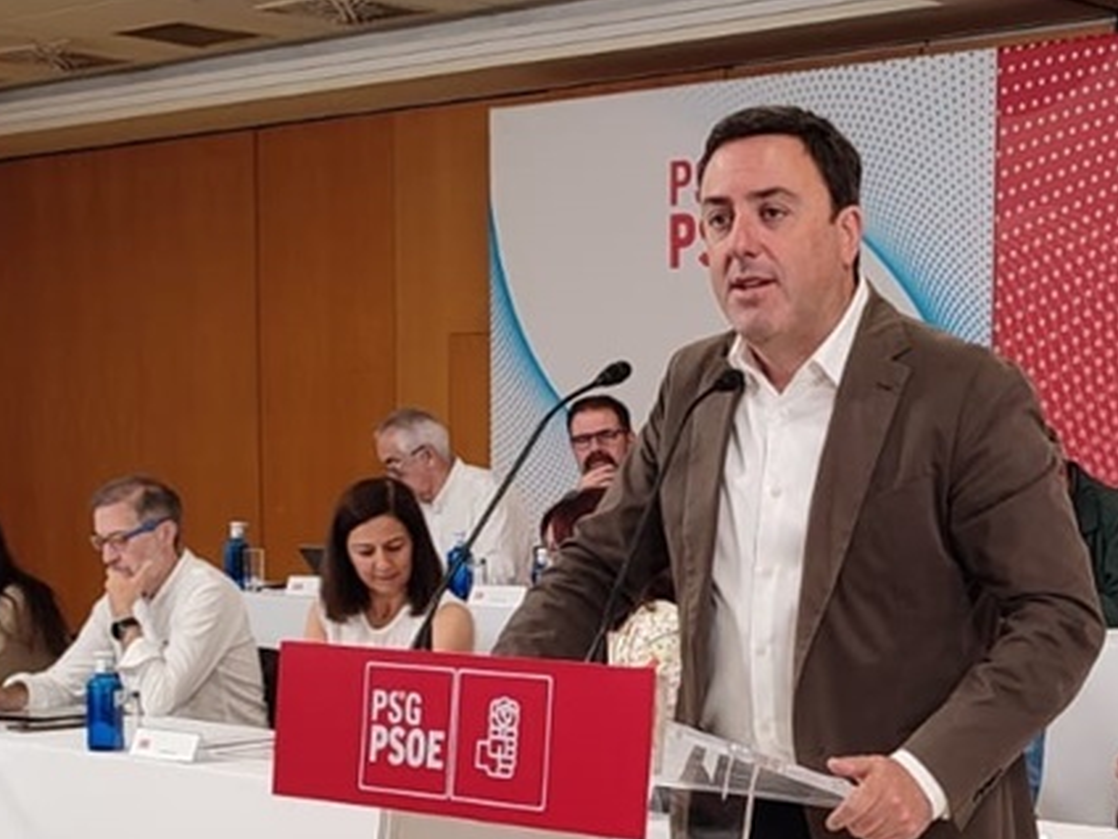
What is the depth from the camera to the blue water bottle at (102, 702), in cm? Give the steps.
Edge pixels: (105, 664), (105, 752)
Real size across the line of sight ≈ 16.3 cm
Size in the image = 752 - 664 = 88 px
Focal length ≈ 2320 px
Distance from the camera = focal length × real size / size in the image = 2320 × 16.3 / 88 = 429.7 cm
